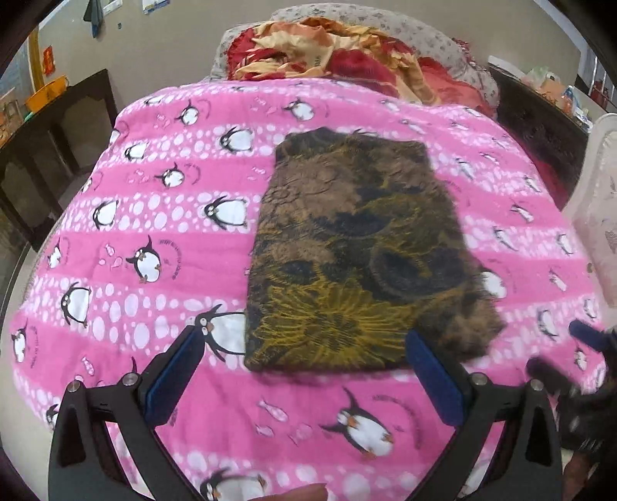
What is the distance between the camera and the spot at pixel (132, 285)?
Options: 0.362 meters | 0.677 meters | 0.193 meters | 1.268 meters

0.193 meters

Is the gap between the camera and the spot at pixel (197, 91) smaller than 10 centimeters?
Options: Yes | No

No

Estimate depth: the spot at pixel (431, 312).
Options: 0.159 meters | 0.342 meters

0.159 meters

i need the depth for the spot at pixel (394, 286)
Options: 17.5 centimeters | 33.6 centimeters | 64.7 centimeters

17.5 centimeters

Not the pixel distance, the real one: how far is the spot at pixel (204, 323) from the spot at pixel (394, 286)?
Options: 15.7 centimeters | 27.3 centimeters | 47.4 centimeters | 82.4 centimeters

15.7 centimeters

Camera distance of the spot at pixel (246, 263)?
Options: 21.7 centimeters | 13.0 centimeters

21.7 centimeters

